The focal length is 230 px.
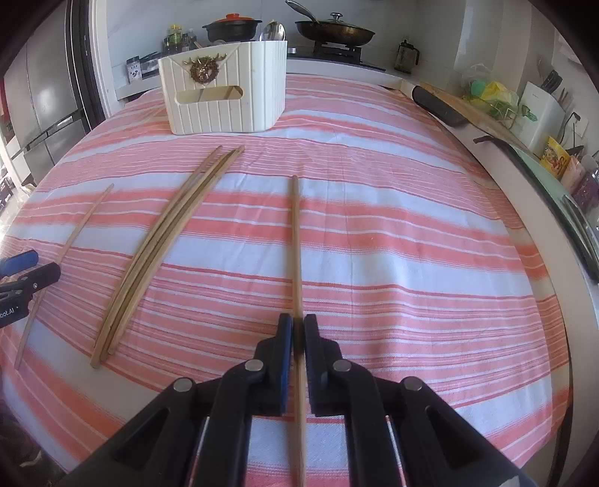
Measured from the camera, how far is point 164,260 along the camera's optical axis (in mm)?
145

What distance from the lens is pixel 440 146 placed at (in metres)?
0.294

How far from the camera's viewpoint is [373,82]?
53.2 centimetres

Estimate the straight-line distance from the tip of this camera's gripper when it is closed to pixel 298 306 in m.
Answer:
0.009

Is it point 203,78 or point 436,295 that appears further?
point 203,78

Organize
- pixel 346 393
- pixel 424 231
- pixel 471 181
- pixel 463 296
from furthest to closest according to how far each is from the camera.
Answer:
1. pixel 471 181
2. pixel 424 231
3. pixel 463 296
4. pixel 346 393

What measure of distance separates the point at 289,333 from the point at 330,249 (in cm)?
7.6

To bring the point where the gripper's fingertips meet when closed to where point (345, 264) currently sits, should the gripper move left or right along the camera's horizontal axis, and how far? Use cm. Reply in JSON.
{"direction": "right", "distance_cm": 3.2}

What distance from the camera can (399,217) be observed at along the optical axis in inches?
7.15

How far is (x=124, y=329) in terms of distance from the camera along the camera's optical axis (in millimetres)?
111

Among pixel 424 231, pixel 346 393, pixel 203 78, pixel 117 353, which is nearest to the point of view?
pixel 346 393

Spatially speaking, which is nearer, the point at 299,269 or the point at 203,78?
the point at 299,269

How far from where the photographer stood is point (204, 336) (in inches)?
4.61

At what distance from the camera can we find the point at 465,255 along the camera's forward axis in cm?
16.3

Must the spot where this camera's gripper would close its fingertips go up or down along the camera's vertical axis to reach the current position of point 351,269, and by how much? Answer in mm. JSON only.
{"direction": "up", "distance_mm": 29}

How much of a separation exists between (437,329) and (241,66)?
0.310 m

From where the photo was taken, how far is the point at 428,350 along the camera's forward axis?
0.116 metres

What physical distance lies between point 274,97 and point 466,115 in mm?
356

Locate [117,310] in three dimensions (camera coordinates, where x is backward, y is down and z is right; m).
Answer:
(-0.116, 0.034, -0.118)

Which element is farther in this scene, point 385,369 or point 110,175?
point 110,175

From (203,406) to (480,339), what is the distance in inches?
6.85

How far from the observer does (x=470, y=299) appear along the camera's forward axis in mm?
138

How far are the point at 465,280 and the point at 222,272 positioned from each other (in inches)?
7.25

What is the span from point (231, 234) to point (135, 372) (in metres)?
0.116

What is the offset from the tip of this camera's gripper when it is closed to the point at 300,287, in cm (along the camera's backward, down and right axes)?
(-0.9, -1.9, 0.2)

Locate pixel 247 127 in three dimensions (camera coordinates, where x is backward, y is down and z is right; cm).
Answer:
(-25.3, -16.7, -6.1)

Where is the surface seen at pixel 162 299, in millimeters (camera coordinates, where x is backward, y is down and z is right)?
(-128, 26, -85)
